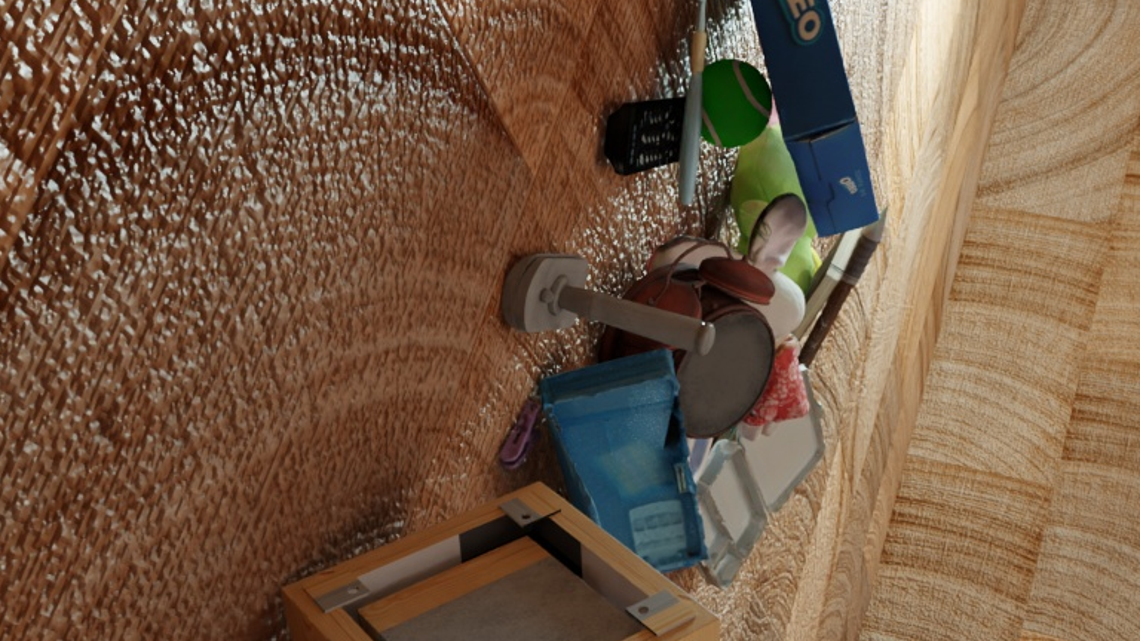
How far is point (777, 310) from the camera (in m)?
1.042
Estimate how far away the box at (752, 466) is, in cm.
125.8
